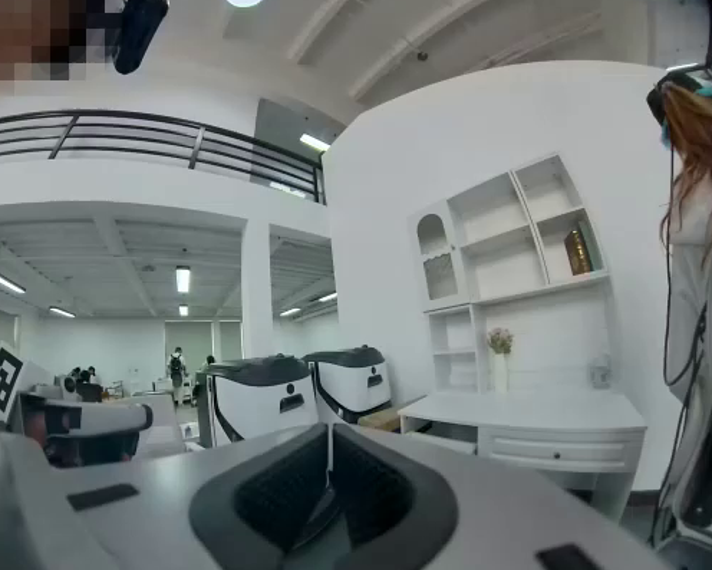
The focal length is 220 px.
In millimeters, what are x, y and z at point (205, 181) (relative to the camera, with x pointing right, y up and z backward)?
(-1390, 1039, -1714)

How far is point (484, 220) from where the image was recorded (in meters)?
1.349

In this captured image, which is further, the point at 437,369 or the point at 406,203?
the point at 406,203

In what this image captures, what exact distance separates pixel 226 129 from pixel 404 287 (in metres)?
2.892

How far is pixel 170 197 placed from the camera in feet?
4.767

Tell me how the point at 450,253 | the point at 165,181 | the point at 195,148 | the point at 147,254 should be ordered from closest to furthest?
the point at 450,253
the point at 165,181
the point at 195,148
the point at 147,254

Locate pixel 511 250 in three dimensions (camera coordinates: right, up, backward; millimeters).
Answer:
(950, 229, -1210)

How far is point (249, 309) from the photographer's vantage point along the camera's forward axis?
5.520 feet

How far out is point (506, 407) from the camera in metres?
0.796

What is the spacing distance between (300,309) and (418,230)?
432.0cm

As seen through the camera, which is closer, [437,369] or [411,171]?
[437,369]

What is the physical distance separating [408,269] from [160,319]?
6.012 metres

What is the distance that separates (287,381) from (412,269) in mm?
1230

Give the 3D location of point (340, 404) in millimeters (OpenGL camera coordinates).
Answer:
(-84, -757, -1248)

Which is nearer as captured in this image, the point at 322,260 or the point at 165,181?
the point at 165,181

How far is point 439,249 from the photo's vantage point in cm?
130.5

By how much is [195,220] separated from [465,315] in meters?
2.403

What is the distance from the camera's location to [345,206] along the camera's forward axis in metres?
2.429

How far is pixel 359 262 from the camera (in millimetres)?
2166

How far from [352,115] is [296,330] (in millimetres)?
5060

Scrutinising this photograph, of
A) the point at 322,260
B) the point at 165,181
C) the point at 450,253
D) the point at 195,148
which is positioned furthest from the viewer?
the point at 322,260

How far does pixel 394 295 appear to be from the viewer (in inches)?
71.42

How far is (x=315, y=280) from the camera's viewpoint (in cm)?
467.3
